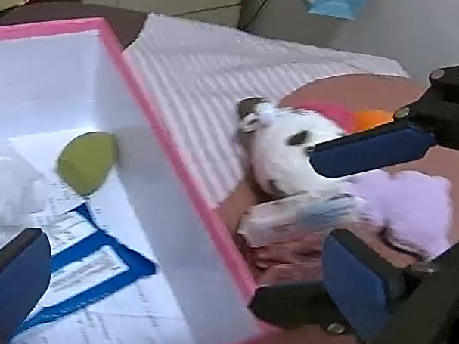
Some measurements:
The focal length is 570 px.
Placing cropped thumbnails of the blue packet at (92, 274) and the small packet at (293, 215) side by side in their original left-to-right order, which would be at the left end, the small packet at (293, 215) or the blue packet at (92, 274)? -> the blue packet
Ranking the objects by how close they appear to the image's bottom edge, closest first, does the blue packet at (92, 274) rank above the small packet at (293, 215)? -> yes
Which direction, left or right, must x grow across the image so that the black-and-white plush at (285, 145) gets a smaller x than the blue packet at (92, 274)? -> left
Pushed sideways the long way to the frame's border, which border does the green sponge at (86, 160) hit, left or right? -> right
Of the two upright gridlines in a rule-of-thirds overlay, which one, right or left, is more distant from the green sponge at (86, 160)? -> right
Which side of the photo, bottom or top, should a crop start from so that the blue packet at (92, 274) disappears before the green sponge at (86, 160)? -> bottom
